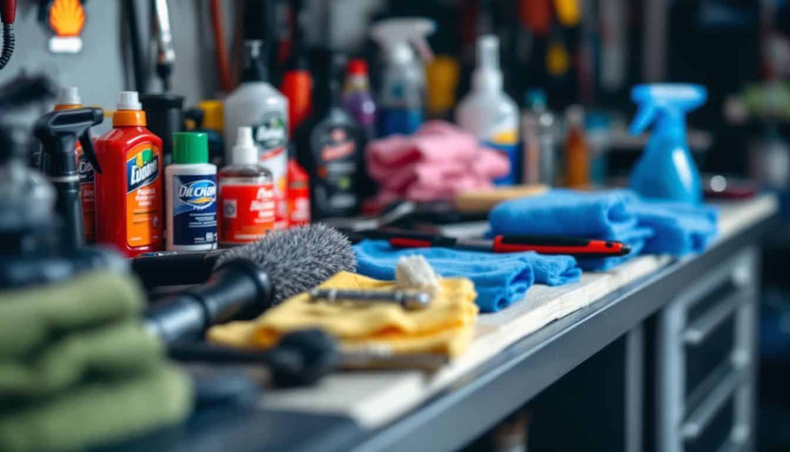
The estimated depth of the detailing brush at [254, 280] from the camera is 109.0 centimetres.
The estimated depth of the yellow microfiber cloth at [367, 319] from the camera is 103.1 centimetres.
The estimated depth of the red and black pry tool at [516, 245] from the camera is 138.7 centimetres.
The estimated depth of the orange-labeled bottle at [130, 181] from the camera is 128.5 centimetres.
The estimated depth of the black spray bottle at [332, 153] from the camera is 174.5 centimetres.
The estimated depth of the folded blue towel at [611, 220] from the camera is 146.5 centimetres.
